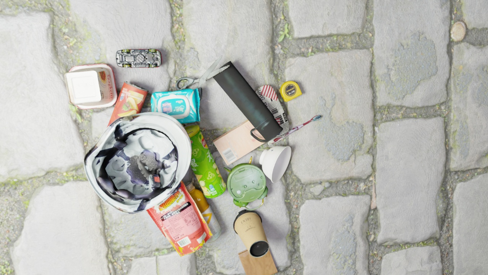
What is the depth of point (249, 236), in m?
1.002
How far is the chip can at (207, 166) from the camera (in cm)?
99.6
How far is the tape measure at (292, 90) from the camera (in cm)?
104.3
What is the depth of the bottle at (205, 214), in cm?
104.0
